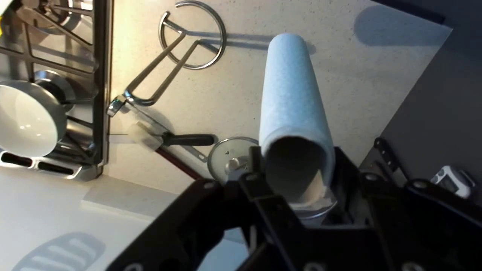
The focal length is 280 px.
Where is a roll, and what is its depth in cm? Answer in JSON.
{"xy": [294, 87], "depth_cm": 18.9}
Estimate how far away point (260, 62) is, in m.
0.595
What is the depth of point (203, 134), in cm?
70.2
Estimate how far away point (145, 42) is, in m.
0.585
